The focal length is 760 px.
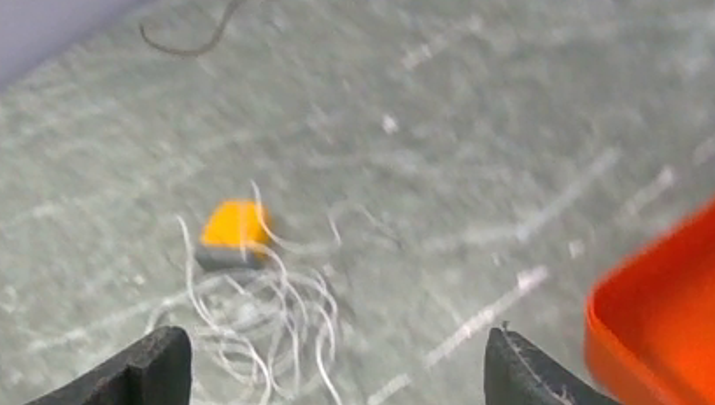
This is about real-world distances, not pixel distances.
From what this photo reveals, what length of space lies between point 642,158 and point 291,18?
1.137 feet

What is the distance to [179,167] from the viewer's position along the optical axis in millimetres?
623

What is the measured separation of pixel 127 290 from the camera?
21.88 inches

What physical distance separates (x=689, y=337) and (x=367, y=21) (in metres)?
0.388

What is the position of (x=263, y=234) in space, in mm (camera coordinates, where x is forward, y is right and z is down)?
(540, -66, 23)

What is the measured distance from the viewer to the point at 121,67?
72.5cm

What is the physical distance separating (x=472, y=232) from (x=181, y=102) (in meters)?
0.299

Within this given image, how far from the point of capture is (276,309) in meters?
0.514

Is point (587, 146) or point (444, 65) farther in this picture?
point (444, 65)

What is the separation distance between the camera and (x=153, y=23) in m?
0.757

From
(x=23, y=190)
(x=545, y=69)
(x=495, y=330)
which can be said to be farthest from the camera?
(x=23, y=190)

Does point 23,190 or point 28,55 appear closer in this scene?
point 23,190

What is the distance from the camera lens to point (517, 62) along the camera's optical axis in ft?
1.991

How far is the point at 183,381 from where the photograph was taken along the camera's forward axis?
0.140 m

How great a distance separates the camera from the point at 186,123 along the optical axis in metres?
0.653

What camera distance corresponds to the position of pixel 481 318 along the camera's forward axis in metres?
0.475

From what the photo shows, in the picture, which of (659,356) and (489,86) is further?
(489,86)

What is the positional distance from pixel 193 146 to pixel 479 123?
0.771 feet

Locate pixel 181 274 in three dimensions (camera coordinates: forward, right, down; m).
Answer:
(0.553, -0.128, 0.053)

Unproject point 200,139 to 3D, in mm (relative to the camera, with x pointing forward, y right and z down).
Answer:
(637, -130, -52)

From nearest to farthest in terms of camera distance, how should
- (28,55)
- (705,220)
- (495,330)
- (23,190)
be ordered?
1. (495,330)
2. (705,220)
3. (23,190)
4. (28,55)

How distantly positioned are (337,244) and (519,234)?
12.6cm

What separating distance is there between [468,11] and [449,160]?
0.166m
